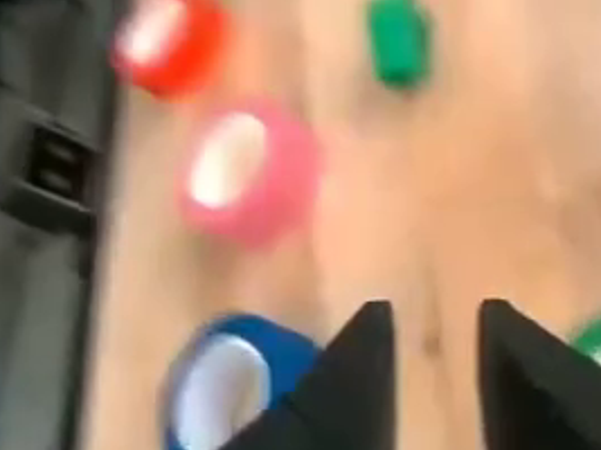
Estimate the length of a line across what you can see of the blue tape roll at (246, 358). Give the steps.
True span ≈ 5.7 cm
Edges: (162, 428), (284, 329)
Span in pixels = √((284 - 162)² + (428 - 329)²) = 157 px
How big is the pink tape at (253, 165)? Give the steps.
True span ≈ 5.8 cm
Edges: (229, 237), (275, 105)
Span in pixels = √((275 - 229)² + (237 - 105)²) = 140 px
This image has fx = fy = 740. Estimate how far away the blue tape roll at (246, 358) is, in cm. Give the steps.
Depth = focal length × true span / span in pixels = 740 × 5.7 / 157 = 26.9 cm
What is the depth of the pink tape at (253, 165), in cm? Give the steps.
Depth = focal length × true span / span in pixels = 740 × 5.8 / 140 = 30.7 cm
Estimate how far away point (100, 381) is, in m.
0.340
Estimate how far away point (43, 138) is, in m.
0.379
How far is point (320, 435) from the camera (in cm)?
6.7
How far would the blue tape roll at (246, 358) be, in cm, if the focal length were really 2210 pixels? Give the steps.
Depth = focal length × true span / span in pixels = 2210 × 5.7 / 157 = 80.2 cm
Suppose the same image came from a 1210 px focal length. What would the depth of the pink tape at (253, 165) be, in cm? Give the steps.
Depth = focal length × true span / span in pixels = 1210 × 5.8 / 140 = 50.1 cm
